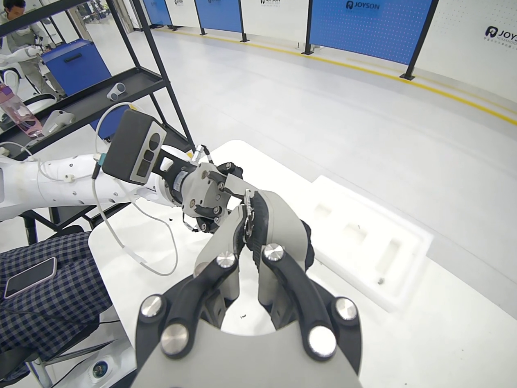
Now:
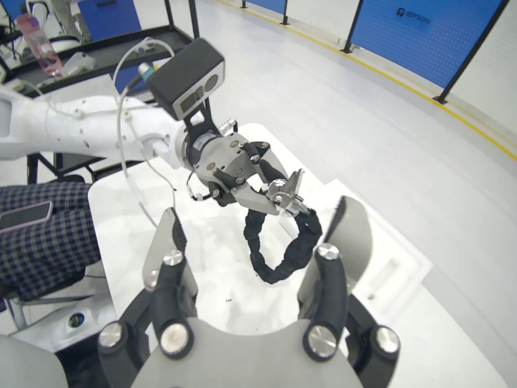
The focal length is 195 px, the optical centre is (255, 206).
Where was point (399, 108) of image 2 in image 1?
[370, 94]
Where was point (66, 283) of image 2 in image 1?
[83, 334]
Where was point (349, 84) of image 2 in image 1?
[318, 82]
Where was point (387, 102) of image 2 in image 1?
[357, 91]
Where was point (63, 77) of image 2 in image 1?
[45, 136]
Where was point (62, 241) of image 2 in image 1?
[71, 293]
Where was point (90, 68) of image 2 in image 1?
[69, 122]
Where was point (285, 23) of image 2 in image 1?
[244, 40]
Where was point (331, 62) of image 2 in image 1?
[295, 66]
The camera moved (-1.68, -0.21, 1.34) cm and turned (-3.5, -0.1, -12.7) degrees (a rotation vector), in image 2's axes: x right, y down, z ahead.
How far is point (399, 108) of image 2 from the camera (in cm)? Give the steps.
In image 1: (370, 94)
Lens distortion: too large to triangulate
Estimated depth ≈ 208.3 cm
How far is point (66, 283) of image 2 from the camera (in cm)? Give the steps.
In image 1: (83, 334)
Lens distortion: too large to triangulate
Estimated depth ≈ 54.6 cm
